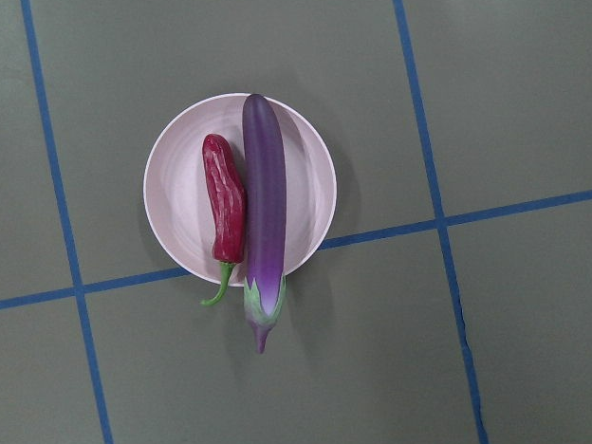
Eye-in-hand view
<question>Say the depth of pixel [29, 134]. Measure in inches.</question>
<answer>19.4 inches.</answer>
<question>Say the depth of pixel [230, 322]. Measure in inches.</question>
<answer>Close to 19.1 inches.</answer>
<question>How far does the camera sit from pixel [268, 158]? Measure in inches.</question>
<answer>That's 17.0 inches.</answer>
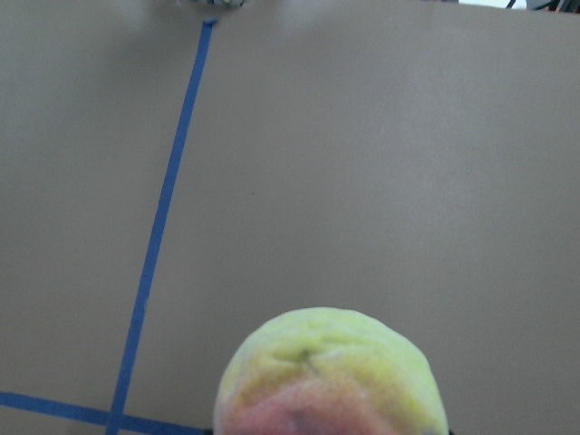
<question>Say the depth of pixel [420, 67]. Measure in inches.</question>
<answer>15.0 inches.</answer>
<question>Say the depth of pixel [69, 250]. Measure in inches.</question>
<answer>Close to 13.7 inches.</answer>
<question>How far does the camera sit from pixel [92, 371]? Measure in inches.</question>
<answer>That's 12.6 inches.</answer>
